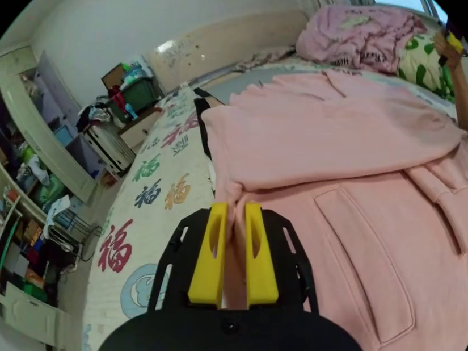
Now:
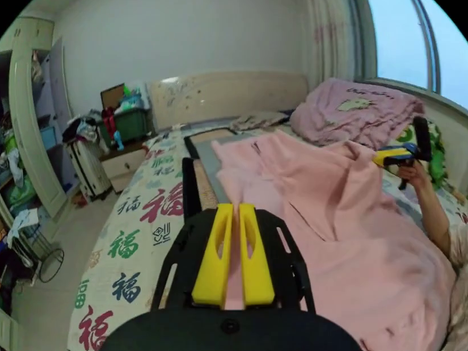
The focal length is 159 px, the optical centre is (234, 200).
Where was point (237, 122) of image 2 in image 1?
[243, 63]
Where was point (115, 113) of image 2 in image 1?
[121, 89]
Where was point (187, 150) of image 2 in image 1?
[198, 95]
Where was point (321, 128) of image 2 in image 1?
[327, 46]
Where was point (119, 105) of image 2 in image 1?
[123, 81]
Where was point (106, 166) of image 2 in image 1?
[126, 137]
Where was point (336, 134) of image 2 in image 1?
[343, 48]
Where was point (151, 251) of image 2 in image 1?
[171, 159]
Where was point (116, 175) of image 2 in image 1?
[136, 143]
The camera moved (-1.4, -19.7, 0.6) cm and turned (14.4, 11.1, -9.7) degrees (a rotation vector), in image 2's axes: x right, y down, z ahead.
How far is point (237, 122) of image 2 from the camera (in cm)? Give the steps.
Match in image 1: (243, 63)
Lens distortion: too large to triangulate
Depth by eye ≈ 162.6 cm
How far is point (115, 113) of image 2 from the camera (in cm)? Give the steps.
Match in image 1: (121, 89)
Lens distortion: too large to triangulate
Depth by eye ≈ 134.8 cm
